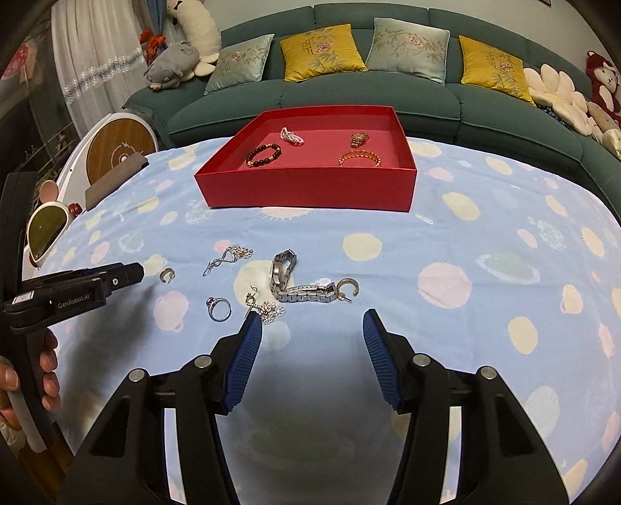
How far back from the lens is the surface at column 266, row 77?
approximately 1.117 meters

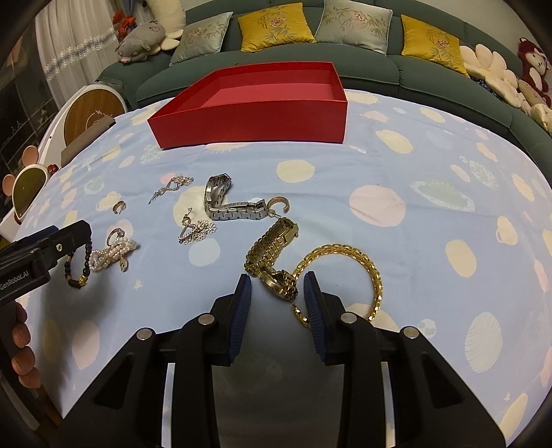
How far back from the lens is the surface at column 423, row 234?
approximately 0.134 meters

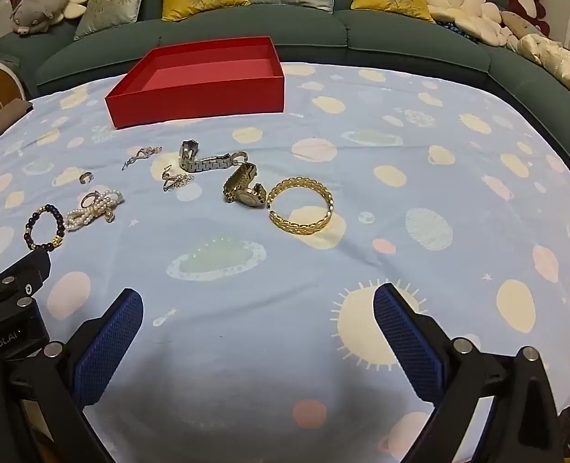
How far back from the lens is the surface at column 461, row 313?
approximately 0.178 meters

